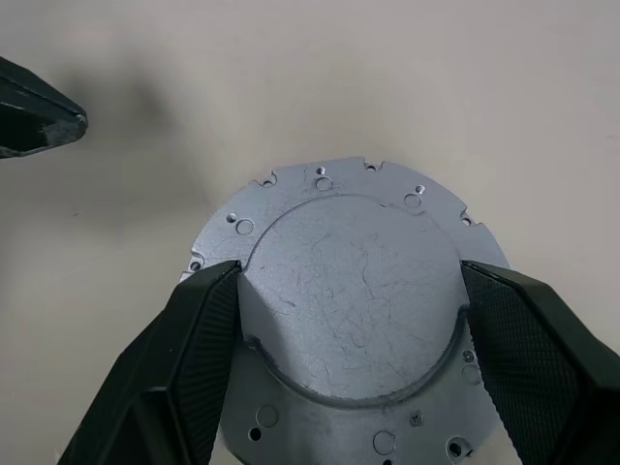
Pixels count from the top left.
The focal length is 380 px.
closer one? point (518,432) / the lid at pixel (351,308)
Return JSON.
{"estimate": "point (518,432)"}
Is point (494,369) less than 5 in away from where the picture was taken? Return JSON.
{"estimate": true}
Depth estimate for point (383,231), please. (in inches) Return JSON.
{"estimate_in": 3.9}
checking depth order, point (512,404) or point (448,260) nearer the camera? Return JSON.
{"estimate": "point (512,404)"}
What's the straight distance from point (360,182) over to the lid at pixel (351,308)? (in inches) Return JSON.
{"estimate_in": 1.4}
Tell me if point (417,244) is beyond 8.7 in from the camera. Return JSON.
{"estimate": false}
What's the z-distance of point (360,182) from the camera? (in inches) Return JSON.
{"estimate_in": 4.2}
